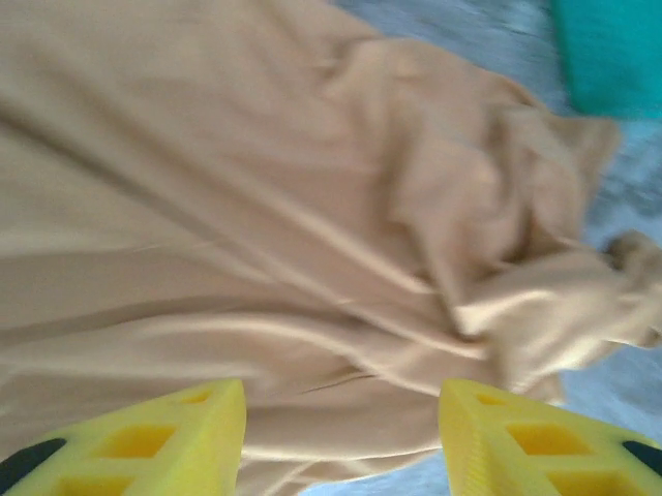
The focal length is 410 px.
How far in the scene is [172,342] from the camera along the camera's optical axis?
0.582ft

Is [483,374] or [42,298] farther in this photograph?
[483,374]

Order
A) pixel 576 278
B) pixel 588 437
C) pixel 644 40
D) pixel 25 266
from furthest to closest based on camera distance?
pixel 644 40 > pixel 576 278 > pixel 25 266 > pixel 588 437

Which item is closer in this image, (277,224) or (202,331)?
(202,331)

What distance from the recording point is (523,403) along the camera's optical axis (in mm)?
76

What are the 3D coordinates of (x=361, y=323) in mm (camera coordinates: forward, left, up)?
(216, -13, -40)

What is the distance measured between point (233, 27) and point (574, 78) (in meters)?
0.293

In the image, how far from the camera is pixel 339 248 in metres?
0.217

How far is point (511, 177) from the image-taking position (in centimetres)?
24.8

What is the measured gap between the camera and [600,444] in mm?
62

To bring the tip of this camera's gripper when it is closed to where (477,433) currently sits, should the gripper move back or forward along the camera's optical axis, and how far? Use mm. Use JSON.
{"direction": "back", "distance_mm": 24}

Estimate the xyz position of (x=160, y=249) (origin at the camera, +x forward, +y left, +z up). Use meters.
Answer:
(0.193, 0.083, 0.000)

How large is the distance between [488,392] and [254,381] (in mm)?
136

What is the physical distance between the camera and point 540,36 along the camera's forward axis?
35.1 cm

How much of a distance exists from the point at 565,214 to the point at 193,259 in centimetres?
23.8

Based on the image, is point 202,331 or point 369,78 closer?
point 202,331

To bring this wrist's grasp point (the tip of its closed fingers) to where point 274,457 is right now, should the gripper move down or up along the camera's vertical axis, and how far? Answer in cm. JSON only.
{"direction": "down", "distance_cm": 6.2}

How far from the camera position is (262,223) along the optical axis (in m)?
0.204

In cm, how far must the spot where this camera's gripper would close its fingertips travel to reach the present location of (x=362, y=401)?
13.3

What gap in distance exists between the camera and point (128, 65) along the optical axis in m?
0.196

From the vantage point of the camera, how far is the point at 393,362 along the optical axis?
0.714 feet

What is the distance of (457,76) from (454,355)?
20.1cm

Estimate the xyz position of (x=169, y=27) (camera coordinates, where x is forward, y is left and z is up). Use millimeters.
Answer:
(207, 86, 114)

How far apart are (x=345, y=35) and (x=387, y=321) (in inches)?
7.12

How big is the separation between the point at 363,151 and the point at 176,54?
11.7cm

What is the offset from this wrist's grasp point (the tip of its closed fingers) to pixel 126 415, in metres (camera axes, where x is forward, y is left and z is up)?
(-0.021, 0.039, 0.005)

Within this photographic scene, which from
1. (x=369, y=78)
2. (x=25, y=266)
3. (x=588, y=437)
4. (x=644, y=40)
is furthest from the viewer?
(x=644, y=40)
